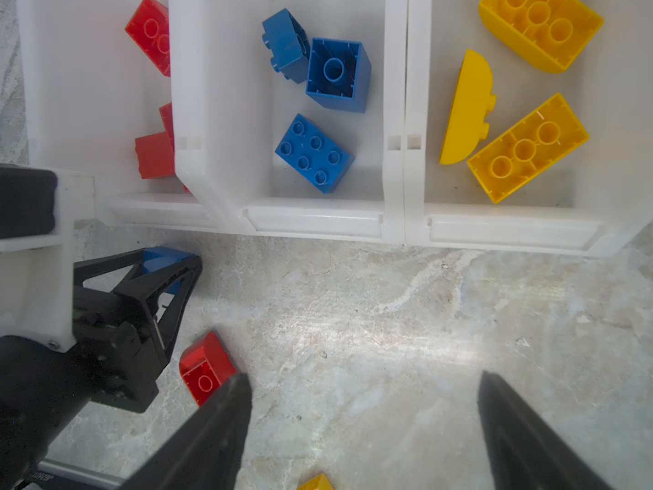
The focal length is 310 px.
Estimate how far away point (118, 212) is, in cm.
23.5
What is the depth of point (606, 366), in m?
0.21
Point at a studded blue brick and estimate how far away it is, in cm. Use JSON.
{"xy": [306, 149], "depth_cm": 22.2}
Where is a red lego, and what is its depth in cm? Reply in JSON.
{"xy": [147, 24], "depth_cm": 23.6}
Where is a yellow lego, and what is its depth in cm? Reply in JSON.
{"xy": [532, 15], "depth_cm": 18.9}
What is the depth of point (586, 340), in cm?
21.7
